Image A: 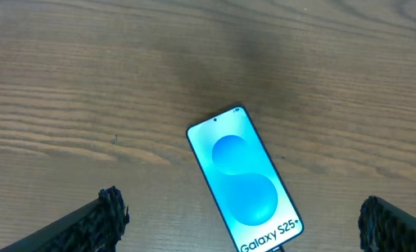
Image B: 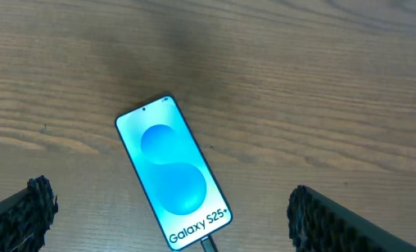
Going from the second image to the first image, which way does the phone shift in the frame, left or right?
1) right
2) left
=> 1
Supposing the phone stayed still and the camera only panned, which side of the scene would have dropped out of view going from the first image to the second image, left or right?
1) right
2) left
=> 2
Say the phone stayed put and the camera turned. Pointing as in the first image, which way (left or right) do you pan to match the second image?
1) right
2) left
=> 1
